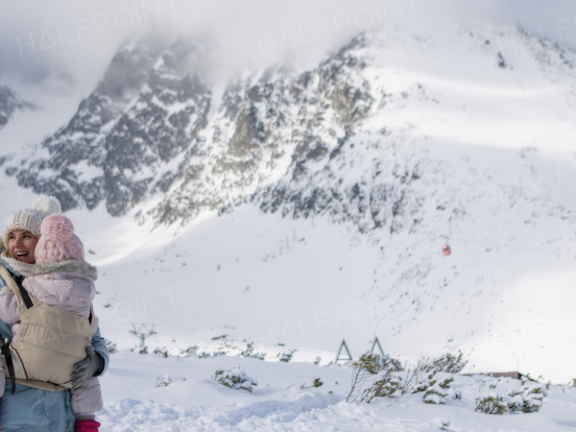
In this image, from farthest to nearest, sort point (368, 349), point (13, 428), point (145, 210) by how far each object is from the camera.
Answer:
1. point (145, 210)
2. point (368, 349)
3. point (13, 428)

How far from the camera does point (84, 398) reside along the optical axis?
231 centimetres

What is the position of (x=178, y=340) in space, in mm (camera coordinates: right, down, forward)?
(-4065, 4644, 18074)

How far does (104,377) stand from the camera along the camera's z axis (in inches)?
286

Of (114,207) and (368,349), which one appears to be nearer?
(368,349)

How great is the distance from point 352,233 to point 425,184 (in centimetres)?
460

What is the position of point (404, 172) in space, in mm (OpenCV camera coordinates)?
(6348, -2205, 29754)

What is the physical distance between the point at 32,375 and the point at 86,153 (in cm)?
7849

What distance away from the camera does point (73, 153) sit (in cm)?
7424

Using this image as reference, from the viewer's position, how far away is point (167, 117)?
7370 cm

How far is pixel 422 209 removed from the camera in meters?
26.9

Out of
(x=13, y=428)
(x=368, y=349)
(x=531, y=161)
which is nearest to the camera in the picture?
(x=13, y=428)

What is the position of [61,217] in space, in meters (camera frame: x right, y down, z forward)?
(-1.09, 0.02, 2.38)

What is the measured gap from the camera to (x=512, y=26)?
50.5m

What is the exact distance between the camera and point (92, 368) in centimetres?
230

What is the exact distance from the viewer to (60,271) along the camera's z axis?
2.24 metres

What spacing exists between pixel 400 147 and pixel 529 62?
18.2m

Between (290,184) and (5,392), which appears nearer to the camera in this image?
(5,392)

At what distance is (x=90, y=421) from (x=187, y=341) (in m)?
16.6

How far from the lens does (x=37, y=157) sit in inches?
2897

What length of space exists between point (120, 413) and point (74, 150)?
76247 millimetres

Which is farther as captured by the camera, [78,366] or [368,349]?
[368,349]

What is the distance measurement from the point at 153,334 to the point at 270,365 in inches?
356
